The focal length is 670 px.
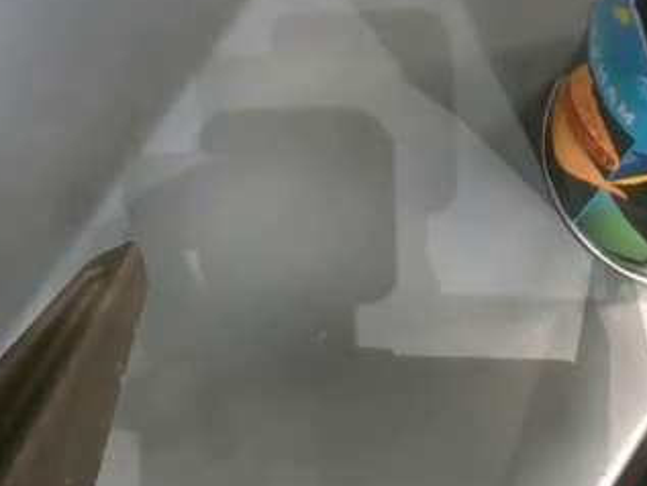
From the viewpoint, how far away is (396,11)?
0.18 metres

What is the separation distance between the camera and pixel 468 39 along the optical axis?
0.565 feet

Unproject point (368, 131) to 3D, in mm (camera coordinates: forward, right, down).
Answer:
(171, 11, -27)

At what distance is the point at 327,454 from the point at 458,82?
96mm

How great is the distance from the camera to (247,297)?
16.6 centimetres

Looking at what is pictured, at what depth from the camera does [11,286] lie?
0.583 feet

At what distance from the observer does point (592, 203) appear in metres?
0.14

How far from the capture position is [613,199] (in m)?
0.14

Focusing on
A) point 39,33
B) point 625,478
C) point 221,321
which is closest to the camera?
point 625,478

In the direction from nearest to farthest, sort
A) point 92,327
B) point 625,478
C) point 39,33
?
1. point 92,327
2. point 625,478
3. point 39,33

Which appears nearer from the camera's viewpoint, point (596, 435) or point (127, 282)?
point (127, 282)

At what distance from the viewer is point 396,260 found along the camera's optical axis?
16.1cm

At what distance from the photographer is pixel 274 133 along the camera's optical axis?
6.89 inches

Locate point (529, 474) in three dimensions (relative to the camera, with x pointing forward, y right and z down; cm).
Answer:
(14.3, 4.5, 5.1)

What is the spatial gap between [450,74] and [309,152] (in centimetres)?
4.0

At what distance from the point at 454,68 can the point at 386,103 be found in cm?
1.9

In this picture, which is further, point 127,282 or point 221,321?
point 221,321

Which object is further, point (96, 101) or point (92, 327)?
point (96, 101)

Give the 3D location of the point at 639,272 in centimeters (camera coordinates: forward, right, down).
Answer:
(15.0, 7.2, 0.7)

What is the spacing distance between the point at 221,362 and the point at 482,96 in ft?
0.30

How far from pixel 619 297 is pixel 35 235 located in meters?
0.15

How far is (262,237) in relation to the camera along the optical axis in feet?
0.55

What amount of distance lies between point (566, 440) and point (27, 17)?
0.588 feet
